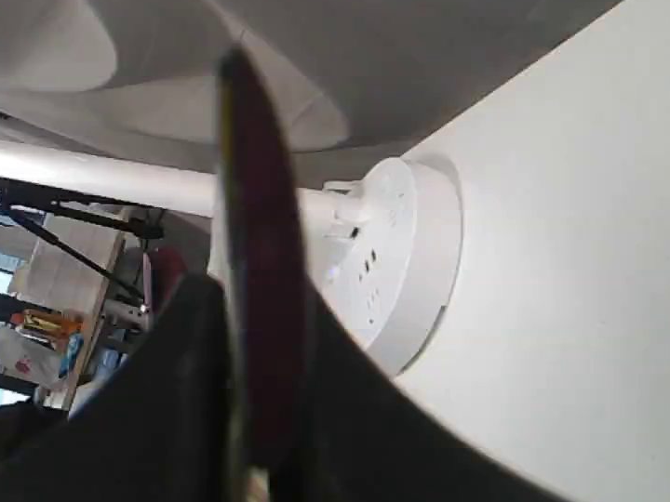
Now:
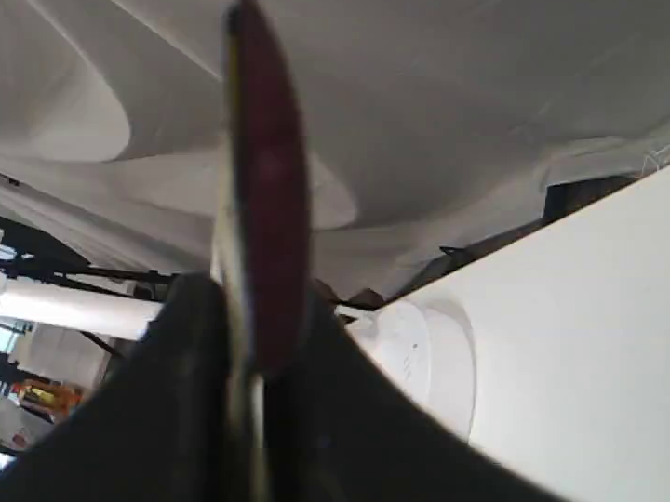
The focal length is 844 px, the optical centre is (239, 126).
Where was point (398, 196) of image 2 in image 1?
[389, 113]
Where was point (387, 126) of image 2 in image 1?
[376, 40]
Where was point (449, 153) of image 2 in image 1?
[439, 66]
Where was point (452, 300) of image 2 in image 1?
[440, 155]
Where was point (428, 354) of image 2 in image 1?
[414, 202]
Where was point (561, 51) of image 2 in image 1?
out of view
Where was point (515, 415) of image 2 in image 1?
[501, 247]
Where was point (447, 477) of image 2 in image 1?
on the gripper
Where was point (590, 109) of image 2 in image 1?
[579, 10]
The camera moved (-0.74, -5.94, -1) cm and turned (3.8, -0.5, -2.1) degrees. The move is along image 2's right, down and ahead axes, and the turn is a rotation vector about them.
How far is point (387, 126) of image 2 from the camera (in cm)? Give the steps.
Match in image 1: (376, 40)
Lens distortion: small
Corrected for the turn = (376, 40) rotated by (-3.8, 0.5, 2.1) degrees = (385, 101)
Shift in y = 101 - 126 = -25 px
Pixels from centre = 101 - 126 = -25 px
Depth = (focal length · move down - pixels from centre · move ahead) / shift = (844 · (-5.94) - (-25) · (-1)) / (-25) = (-5013.36 - 25) / (-25) = -5038.36 / (-25) = 201.5 cm
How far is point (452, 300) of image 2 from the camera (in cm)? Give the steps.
Match in image 1: (440, 155)
Lens distortion: small
Corrected for the turn = (440, 155) rotated by (-3.8, 0.5, 2.1) degrees = (447, 219)
Shift in y = 219 - 300 = -81 px
Pixels from centre = 219 - 126 = 93 px
Depth = (focal length · move down - pixels from centre · move ahead) / shift = (844 · (-5.94) - 93 · (-1)) / (-81) = (-5013.36 - (-93)) / (-81) = -4920.36 / (-81) = 60.7 cm
